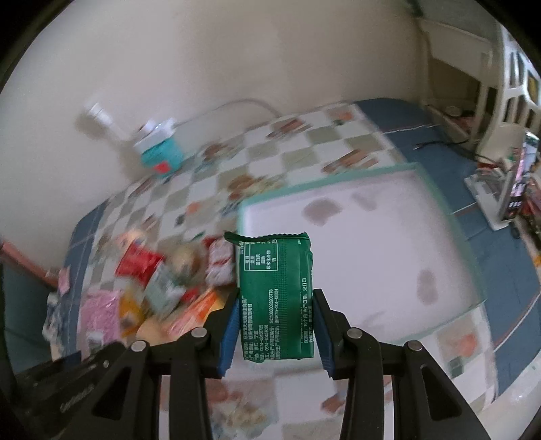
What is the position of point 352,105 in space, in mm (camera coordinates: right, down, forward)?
(191, -325, 406)

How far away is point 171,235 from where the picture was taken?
1.165ft

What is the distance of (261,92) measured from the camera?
1.328 ft

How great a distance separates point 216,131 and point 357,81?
395mm

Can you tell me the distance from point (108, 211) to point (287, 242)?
65.9cm

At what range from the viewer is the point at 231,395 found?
0.648 feet

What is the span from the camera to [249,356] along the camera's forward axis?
9.6 centimetres

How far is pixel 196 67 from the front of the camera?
0.32m

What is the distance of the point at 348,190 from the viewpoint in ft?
0.98

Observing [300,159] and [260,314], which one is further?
[300,159]

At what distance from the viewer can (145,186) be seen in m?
0.48

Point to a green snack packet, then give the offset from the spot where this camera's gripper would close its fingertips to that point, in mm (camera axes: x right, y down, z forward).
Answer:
[276, 298], offset (0, -6, -25)

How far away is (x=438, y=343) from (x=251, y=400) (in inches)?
9.12

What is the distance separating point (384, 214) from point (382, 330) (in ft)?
0.52

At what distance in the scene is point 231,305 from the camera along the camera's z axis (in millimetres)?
95

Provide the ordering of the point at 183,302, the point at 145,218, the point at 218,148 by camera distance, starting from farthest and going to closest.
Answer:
the point at 218,148 > the point at 145,218 > the point at 183,302

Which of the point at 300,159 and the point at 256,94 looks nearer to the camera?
the point at 300,159

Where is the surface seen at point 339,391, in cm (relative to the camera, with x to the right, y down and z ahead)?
(7.1, 16.6, 17.3)
